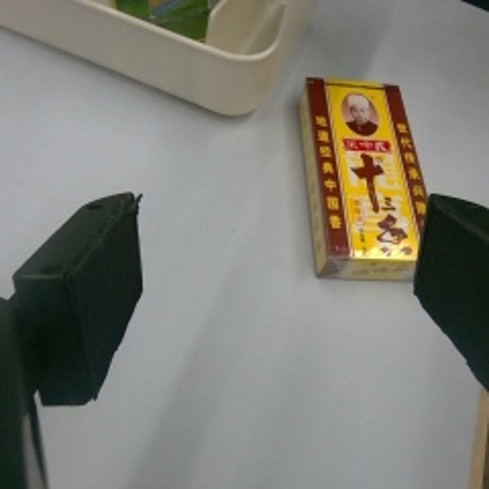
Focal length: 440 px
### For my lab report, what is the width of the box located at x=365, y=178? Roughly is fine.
6 centimetres

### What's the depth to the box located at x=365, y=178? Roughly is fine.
23 centimetres

